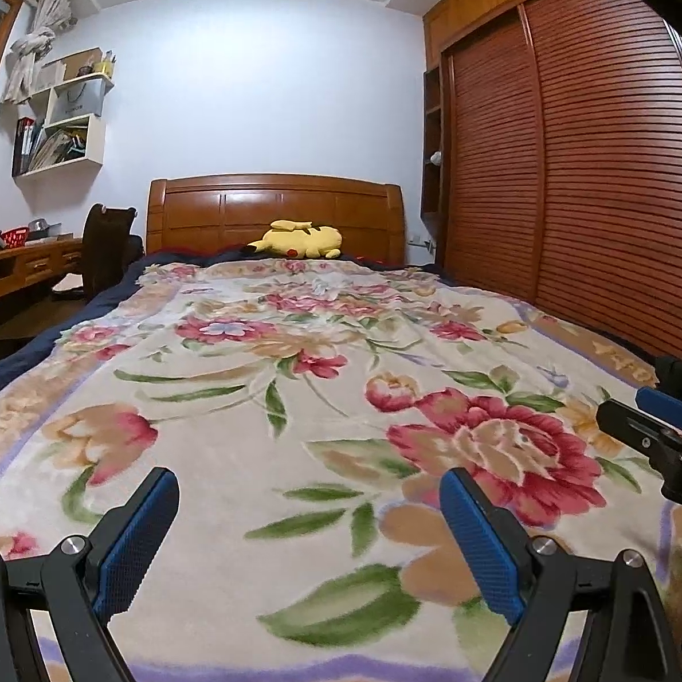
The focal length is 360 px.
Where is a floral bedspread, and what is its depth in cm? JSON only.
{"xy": [309, 400], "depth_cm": 43.1}
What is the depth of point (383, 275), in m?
1.47
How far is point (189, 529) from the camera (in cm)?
22.7
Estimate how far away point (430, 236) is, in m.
1.92
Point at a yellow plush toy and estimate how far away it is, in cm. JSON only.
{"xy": [289, 238], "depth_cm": 157.2}
